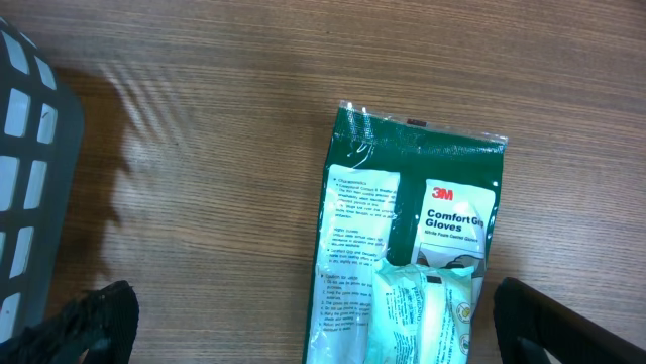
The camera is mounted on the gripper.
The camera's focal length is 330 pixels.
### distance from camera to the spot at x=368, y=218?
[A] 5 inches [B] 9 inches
[B]

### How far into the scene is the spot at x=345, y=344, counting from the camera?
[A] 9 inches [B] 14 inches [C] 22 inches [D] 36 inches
[A]

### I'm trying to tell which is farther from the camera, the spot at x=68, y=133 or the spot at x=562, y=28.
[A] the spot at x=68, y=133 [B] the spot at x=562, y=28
[B]

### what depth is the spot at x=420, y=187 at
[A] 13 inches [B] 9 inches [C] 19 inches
[B]

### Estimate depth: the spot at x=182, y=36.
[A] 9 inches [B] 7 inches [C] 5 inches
[A]

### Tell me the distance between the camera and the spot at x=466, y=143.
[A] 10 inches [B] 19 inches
[A]

